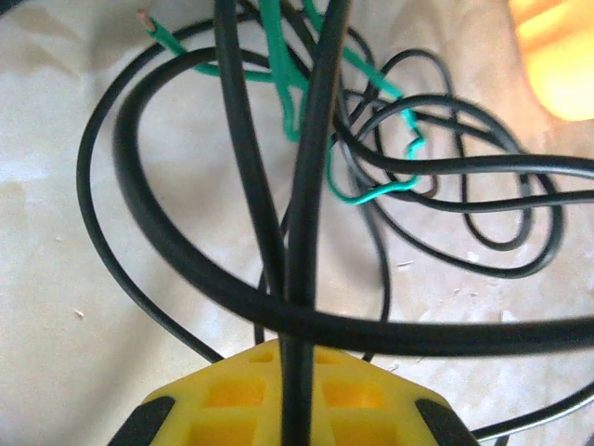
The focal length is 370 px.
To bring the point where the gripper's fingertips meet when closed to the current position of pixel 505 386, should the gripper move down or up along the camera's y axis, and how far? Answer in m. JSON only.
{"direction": "down", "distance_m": 0.047}

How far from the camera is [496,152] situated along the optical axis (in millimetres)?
189

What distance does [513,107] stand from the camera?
0.656 feet

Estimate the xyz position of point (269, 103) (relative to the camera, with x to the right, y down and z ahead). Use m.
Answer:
(-0.008, -0.043, 0.129)

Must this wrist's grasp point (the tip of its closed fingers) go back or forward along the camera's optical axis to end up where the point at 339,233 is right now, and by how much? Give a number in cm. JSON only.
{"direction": "forward", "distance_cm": 4.6}

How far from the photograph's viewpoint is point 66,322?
0.316 ft

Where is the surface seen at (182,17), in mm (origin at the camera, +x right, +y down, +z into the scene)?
(-35, -67, 116)

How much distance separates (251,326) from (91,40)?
0.098 meters

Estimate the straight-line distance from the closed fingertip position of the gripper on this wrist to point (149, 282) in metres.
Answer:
0.048

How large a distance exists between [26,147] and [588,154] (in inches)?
11.89

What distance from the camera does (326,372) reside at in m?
0.072

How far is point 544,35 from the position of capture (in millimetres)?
185

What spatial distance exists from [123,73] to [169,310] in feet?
0.234

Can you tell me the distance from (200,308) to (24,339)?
4.5cm

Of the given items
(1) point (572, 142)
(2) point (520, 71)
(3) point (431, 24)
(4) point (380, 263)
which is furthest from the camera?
(1) point (572, 142)

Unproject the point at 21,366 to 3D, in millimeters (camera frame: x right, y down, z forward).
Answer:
(-68, 36, 91)

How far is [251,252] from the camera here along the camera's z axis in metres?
0.123

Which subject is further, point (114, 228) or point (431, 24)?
point (431, 24)

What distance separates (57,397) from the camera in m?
0.094

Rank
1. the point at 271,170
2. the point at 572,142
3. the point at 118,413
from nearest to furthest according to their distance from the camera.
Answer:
the point at 118,413 → the point at 271,170 → the point at 572,142

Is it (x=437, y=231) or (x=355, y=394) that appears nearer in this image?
(x=355, y=394)

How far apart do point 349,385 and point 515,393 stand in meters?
0.165

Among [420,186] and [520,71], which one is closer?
[420,186]

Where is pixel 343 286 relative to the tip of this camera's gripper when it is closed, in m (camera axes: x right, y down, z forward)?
(0.019, -0.011, 0.046)

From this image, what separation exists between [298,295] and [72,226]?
0.081 m

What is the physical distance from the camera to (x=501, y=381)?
0.593 ft

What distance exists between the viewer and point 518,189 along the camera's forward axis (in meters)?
0.197
